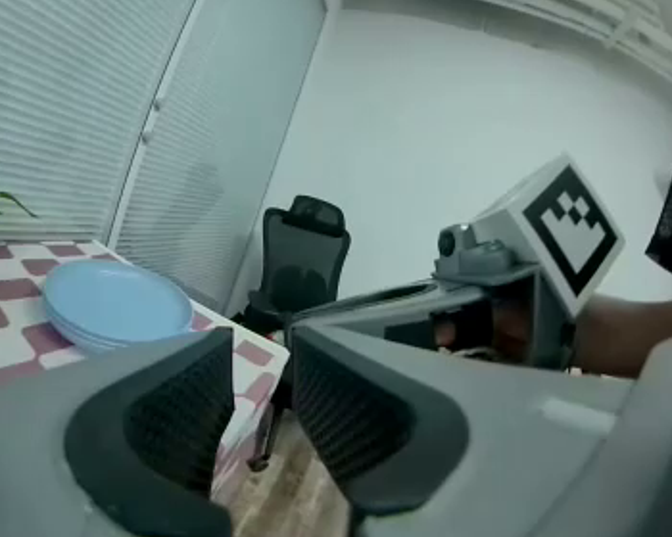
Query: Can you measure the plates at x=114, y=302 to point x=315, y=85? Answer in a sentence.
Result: In the real scene, the plates at x=114, y=302 and point x=315, y=85 are separated by 1.78 m, point to point.
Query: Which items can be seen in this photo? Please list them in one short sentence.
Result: The photo shows blue plates, a table with a checked covering, a black office chair, window blinds, a gripper's jaws, and another device bearing a black-and-white marker.
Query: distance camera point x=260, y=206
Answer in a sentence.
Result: The distance from the camera to point x=260, y=206 is 1.71 m.
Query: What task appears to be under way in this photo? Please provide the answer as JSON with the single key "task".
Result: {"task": "operating hand-held grippers near a table set with crockery"}
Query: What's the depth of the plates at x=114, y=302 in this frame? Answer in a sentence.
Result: Measured from the camera, the plates at x=114, y=302 is 0.43 m away.
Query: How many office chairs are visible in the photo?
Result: There is one office chair visible.
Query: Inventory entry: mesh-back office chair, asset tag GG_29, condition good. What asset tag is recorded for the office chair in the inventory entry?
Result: Asset tag GG_29
